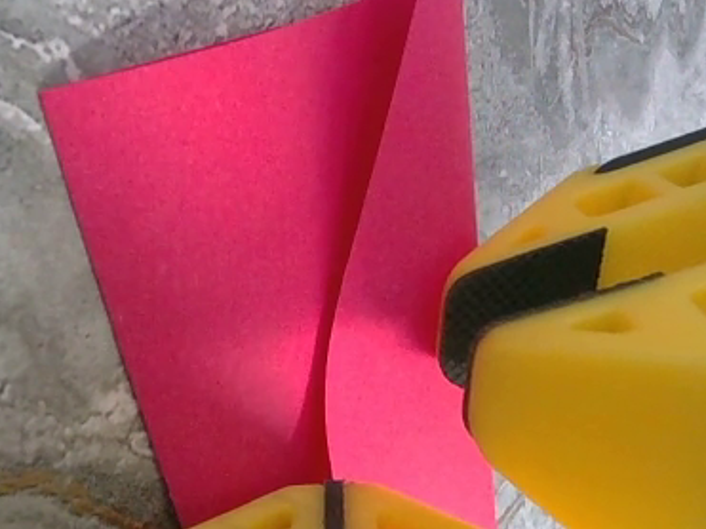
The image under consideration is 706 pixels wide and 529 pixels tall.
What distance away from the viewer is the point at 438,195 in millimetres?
116

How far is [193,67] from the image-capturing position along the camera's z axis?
0.268 feet

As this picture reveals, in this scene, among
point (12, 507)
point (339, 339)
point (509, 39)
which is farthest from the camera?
point (509, 39)

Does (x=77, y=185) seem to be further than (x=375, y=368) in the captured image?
No

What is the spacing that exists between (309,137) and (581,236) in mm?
38

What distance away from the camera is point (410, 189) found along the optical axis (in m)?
0.111

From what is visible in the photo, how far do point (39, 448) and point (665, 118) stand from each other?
0.932 feet

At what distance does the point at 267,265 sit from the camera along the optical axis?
0.091 meters

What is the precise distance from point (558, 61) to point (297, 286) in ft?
0.402

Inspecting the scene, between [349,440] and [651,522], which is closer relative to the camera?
[651,522]

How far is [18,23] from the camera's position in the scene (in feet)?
0.214

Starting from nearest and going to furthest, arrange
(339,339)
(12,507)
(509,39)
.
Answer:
(12,507) → (339,339) → (509,39)

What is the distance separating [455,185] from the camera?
0.391 feet

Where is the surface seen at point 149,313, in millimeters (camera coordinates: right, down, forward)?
(-22, 5, 78)

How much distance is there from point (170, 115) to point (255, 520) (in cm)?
4.4

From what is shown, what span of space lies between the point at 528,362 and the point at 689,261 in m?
0.036

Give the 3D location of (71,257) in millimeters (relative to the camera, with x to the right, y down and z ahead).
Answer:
(-27, -1, 71)

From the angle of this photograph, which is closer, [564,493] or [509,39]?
[564,493]

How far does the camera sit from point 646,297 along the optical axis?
79 millimetres

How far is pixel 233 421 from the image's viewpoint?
0.289 feet

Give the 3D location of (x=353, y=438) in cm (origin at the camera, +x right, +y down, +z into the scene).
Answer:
(0.0, 2.4, 10.4)

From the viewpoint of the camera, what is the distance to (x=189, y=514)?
0.279ft

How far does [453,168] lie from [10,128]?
0.233 feet
